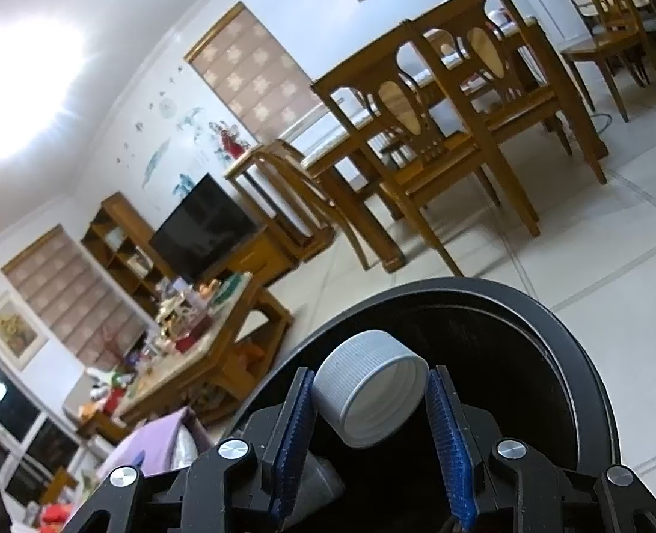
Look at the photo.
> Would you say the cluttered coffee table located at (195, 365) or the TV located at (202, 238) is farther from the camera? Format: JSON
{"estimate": "TV"}
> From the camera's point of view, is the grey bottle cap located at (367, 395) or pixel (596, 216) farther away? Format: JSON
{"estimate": "pixel (596, 216)"}
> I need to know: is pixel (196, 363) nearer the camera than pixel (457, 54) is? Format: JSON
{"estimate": false}
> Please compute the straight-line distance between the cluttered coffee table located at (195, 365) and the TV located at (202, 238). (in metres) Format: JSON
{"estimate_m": 2.24}
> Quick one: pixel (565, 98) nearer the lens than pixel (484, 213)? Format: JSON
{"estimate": true}
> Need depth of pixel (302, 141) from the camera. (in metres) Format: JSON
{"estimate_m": 3.65}
